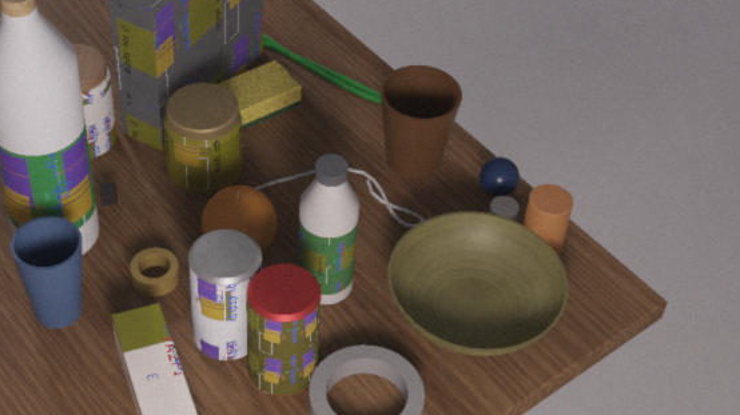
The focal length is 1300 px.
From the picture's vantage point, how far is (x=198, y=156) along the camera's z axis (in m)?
1.334

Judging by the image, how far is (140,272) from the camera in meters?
1.302

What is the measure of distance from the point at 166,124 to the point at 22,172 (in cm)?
18.3

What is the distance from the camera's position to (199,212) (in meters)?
1.363

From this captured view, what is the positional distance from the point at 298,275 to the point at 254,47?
0.444m

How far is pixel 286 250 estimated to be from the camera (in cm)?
133.6

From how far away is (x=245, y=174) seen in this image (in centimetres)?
140.5

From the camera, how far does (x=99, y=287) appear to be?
1.287m

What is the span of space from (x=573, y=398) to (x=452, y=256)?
3.505 feet

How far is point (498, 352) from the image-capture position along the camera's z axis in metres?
1.213

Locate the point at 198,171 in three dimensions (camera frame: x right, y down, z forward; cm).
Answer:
(-17.9, -3.8, 135.0)

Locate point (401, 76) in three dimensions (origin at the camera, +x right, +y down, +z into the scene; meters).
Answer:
(0.034, -0.141, 1.394)

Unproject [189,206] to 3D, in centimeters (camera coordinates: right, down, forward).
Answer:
(-19.2, -0.1, 136.9)

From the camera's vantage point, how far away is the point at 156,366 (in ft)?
3.866

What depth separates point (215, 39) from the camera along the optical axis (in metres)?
1.421
